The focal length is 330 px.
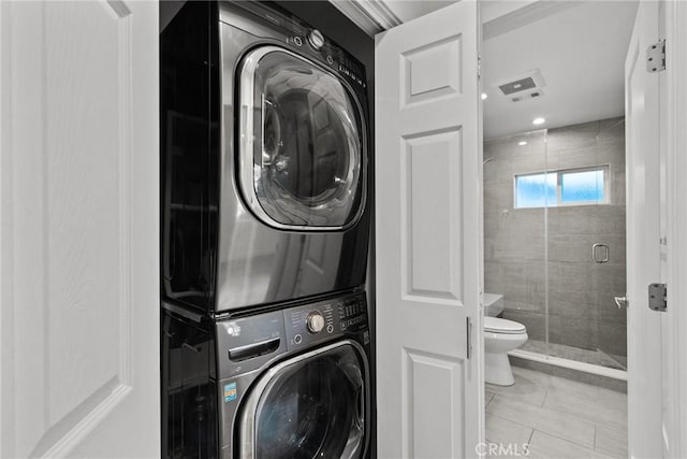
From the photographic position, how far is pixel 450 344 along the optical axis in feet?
3.95

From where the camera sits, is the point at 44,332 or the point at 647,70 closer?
the point at 44,332

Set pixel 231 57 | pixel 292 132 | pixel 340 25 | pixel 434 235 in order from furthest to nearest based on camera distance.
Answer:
1. pixel 340 25
2. pixel 434 235
3. pixel 292 132
4. pixel 231 57

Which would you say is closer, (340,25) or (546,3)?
(546,3)

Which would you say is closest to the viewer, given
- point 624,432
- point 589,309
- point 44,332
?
point 44,332

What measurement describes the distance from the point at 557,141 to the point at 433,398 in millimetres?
3271

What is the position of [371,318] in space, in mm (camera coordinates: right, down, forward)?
(128, 402, 1487)

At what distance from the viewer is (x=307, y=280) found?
3.56ft

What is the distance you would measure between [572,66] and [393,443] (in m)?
2.50

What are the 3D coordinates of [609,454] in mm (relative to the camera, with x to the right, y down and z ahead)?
(1551, 1310, 1923)

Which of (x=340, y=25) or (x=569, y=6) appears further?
(x=340, y=25)

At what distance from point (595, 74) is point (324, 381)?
2.70 m

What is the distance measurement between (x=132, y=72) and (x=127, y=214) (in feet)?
0.70

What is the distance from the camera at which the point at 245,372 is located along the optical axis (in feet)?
2.93

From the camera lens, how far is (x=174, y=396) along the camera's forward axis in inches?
40.1

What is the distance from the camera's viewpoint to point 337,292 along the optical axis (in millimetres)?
1224

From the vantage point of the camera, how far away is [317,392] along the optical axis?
1.15 metres

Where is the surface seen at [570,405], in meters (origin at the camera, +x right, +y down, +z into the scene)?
(1.71, 1.32, 2.48)

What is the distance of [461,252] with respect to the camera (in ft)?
3.87

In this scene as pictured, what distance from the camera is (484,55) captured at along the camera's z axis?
2.10 m

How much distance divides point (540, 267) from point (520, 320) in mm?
628

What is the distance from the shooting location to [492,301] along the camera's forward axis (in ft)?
11.5

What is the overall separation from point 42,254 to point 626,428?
311cm
